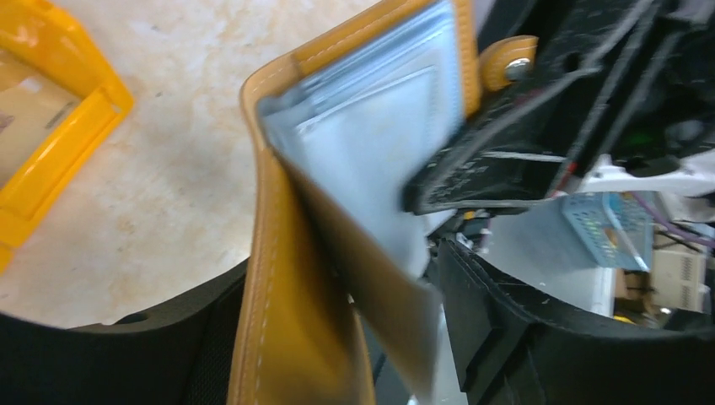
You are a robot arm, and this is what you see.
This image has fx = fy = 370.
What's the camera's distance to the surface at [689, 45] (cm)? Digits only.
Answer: 18.1
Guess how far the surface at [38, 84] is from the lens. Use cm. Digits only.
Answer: 24.0
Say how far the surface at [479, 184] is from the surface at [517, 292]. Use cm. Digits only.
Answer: 7.5
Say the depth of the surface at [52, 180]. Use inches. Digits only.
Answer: 8.6
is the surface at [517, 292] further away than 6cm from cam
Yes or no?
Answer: Yes.
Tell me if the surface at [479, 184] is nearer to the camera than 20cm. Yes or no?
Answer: Yes.
